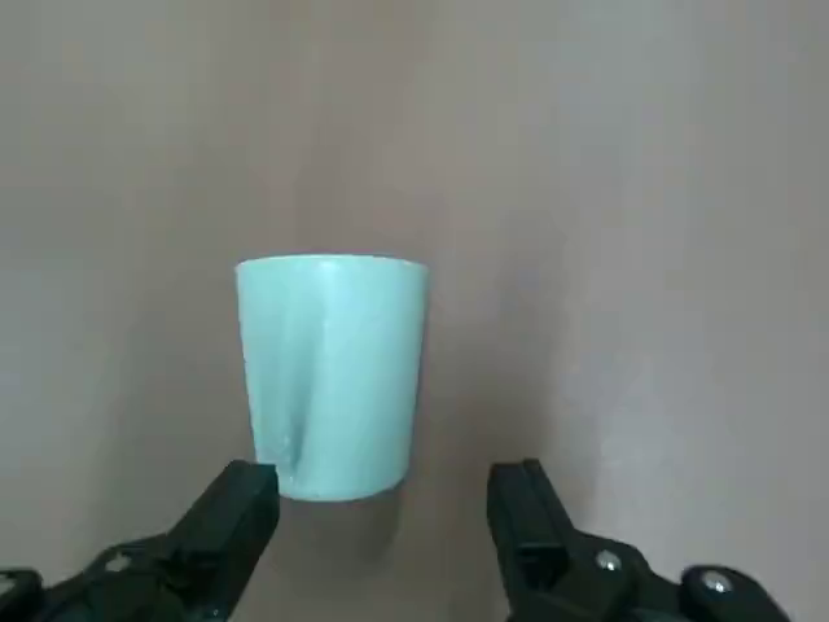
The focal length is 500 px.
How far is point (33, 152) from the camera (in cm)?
29.0
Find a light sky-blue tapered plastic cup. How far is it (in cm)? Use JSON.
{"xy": [329, 323], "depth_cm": 16.9}
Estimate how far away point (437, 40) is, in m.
0.256
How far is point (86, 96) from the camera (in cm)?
29.0
